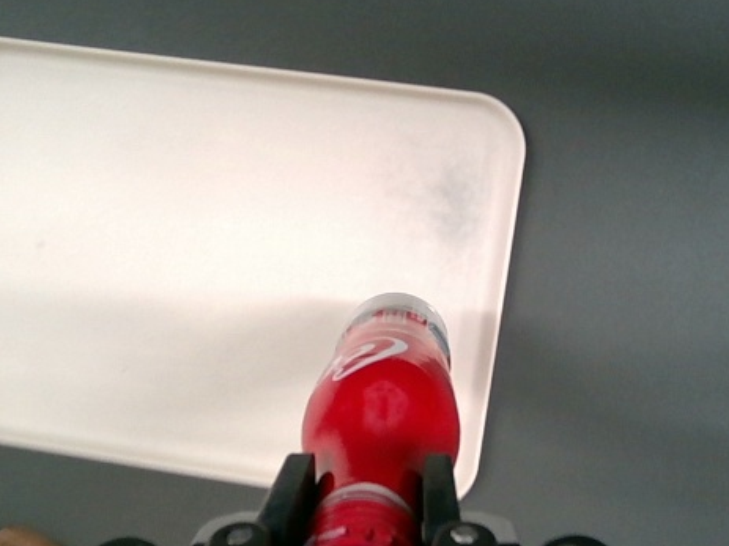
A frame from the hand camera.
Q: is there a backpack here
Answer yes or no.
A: no
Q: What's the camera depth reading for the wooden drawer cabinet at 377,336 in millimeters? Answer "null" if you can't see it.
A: null
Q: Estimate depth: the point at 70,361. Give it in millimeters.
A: 420 millimetres
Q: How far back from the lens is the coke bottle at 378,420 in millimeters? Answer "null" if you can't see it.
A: 162 millimetres
